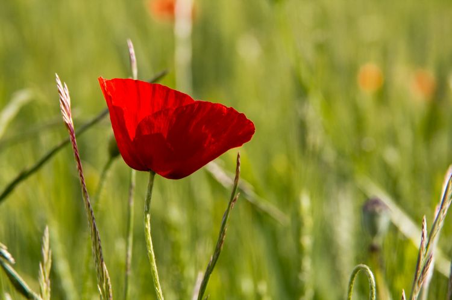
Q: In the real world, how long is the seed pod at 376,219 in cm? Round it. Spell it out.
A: Two centimetres.
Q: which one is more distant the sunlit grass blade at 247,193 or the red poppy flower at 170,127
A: The sunlit grass blade.
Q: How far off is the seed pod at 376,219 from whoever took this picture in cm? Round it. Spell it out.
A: Forty-four centimetres.
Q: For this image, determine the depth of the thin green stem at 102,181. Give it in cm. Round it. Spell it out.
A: Forty centimetres.
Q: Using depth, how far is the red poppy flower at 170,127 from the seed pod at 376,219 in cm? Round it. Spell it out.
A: Fourteen centimetres.
